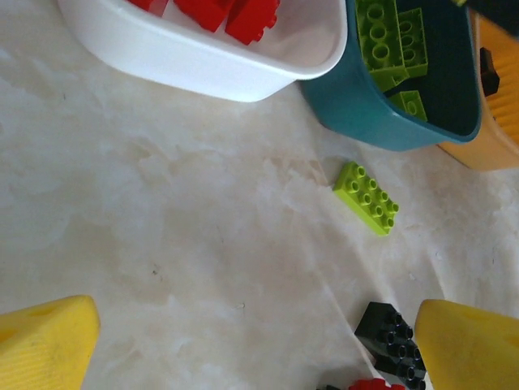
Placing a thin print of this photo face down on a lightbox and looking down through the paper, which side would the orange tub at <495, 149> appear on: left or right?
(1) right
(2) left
2
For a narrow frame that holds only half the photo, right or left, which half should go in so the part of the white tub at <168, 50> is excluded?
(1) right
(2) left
1
